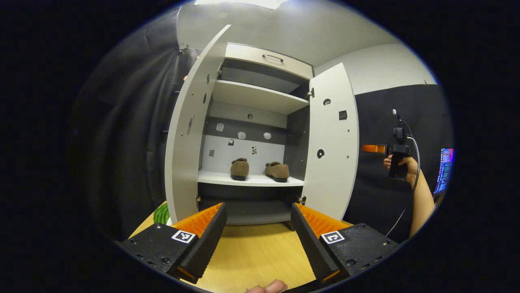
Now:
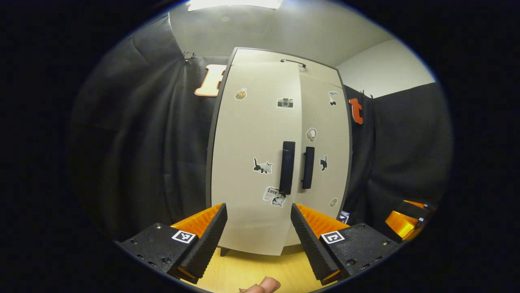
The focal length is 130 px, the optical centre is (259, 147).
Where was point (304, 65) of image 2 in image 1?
[281, 60]
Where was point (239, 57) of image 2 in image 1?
[227, 51]
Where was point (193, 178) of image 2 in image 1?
hidden
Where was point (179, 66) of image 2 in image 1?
[173, 55]
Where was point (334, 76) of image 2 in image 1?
[309, 71]
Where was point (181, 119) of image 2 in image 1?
[168, 102]
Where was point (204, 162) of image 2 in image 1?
hidden
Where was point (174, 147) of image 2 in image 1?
[158, 127]
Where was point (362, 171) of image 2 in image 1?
hidden
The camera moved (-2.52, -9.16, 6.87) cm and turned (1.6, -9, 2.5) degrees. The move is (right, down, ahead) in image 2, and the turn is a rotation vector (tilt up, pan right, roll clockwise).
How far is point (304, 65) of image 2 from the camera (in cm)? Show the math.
Same point in image 1: (281, 60)
Lens distortion: too large to triangulate
Depth by eye ~ 45.7 cm
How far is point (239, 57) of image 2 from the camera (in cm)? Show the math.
Same point in image 1: (227, 51)
Lens distortion: too large to triangulate
Depth by eye ~ 42.7 cm
